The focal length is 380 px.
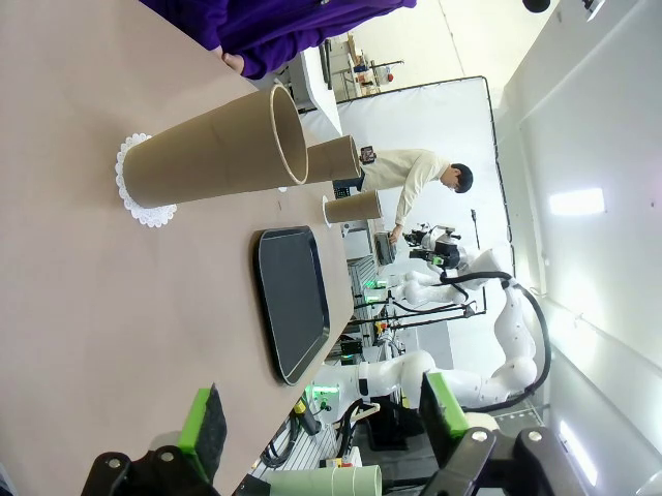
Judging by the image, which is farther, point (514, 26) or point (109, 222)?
point (514, 26)

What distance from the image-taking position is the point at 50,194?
0.22m

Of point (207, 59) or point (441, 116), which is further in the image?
point (441, 116)

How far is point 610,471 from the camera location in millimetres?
1976

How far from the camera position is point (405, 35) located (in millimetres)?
4630

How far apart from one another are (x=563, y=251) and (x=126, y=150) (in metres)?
3.64

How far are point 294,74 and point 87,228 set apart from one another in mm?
1251

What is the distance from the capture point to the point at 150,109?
351mm

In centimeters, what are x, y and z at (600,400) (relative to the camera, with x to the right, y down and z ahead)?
(229.3, 120.4, 235.3)

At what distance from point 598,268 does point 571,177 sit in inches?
32.10

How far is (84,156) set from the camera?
0.26m

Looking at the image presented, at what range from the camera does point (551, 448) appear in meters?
0.08

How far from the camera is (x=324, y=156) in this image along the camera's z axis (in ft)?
2.26

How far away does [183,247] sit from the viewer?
39.1cm

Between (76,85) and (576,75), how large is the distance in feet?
10.13

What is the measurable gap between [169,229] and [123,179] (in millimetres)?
80

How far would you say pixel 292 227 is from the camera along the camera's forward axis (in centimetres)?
71.8

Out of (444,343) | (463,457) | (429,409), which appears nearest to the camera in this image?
(463,457)

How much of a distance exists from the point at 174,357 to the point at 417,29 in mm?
5600

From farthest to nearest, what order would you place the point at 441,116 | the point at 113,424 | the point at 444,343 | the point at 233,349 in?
the point at 441,116
the point at 444,343
the point at 233,349
the point at 113,424

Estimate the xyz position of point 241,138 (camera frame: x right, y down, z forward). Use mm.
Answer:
(-61, -86, 263)

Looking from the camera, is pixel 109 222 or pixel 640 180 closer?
pixel 109 222

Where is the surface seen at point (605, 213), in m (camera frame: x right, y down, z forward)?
(2.029, -0.307, 2.166)
